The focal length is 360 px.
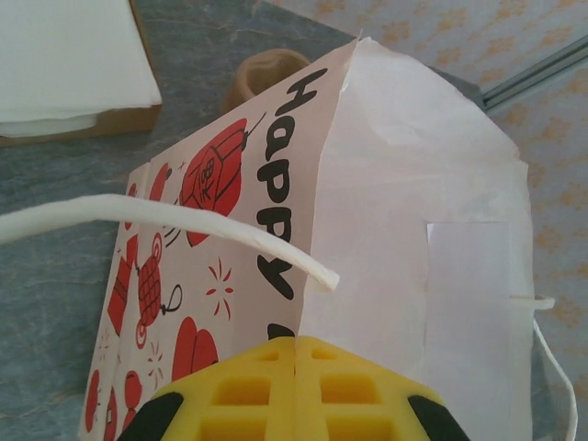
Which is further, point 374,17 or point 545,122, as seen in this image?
point 545,122

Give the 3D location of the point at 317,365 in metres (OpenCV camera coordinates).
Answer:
(0.006, 0.030, 0.074)

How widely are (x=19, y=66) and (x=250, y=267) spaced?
1.051ft

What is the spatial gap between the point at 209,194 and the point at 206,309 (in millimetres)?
47

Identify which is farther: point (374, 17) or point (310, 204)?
point (374, 17)

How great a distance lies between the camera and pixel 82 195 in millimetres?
356

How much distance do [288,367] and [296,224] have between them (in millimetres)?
38

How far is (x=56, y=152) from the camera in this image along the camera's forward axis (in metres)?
0.353

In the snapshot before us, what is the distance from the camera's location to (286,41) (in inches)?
21.40

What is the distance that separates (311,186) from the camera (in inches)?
3.83

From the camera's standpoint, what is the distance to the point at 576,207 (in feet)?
2.250

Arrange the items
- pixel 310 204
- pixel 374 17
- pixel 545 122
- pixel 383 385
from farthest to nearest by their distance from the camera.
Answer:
1. pixel 545 122
2. pixel 374 17
3. pixel 310 204
4. pixel 383 385

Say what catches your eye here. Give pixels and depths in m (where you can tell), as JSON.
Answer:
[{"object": "handle", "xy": [138, 214]}, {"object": "napkin box", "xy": [92, 122], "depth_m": 0.342}, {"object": "carrier", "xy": [386, 184]}]

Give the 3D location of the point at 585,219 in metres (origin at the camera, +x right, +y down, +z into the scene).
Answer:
(0.555, -0.004, 0.671)

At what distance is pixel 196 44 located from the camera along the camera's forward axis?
1.521ft

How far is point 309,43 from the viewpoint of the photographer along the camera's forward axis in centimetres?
56.8

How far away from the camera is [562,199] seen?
0.707 m

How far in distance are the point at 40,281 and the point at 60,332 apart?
0.159 feet
